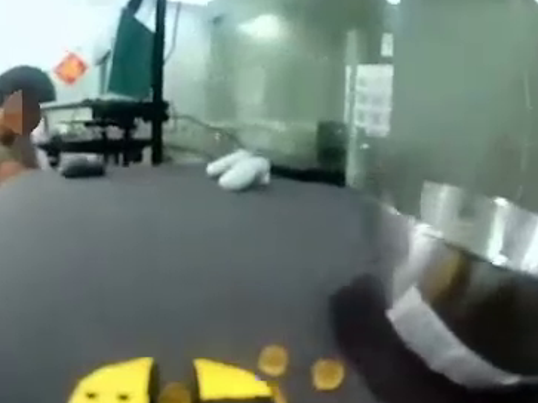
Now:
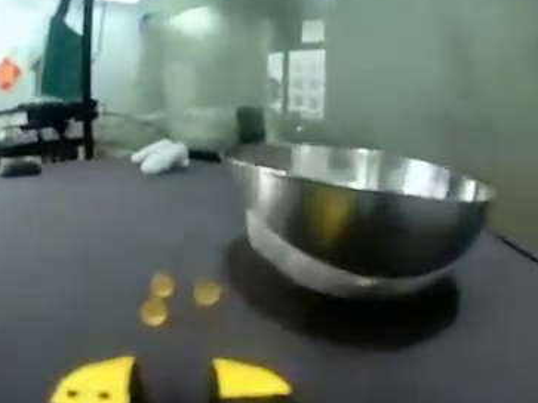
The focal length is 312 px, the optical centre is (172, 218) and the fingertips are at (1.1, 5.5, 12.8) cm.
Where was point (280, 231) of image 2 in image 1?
[431, 299]
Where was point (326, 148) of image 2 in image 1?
[461, 194]
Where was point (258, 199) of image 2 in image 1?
[409, 257]
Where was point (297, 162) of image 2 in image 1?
[431, 210]
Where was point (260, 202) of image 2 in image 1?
[411, 261]
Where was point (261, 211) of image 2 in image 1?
[413, 272]
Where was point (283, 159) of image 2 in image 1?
[416, 203]
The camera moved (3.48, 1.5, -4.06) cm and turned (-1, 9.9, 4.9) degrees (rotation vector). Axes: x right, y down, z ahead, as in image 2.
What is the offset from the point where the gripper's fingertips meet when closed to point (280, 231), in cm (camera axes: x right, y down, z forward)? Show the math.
Match in image 1: (431, 299)
Lens distortion: too large to triangulate
Depth by eye ≈ 15.5 cm
Right of the camera ≈ 5.6 cm
Down from the camera ≈ 0.7 cm
Offset = (right, down, depth) - fingertips = (5.6, 0.7, 15.5) - (1.1, 5.5, 12.8) = (4.5, -4.8, 2.7) cm
Between the fingers? no
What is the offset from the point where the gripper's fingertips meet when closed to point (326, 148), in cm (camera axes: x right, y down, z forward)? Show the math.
Match in image 1: (461, 194)
Lens distortion: too large to triangulate
Depth by eye ≈ 27.0 cm
Right of the camera ≈ 14.8 cm
Down from the camera ≈ -6.7 cm
Offset = (right, down, depth) - fingertips = (14.8, -6.7, 27.0) - (1.1, 5.5, 12.8) = (13.7, -12.2, 14.2) cm
Between the fingers? no
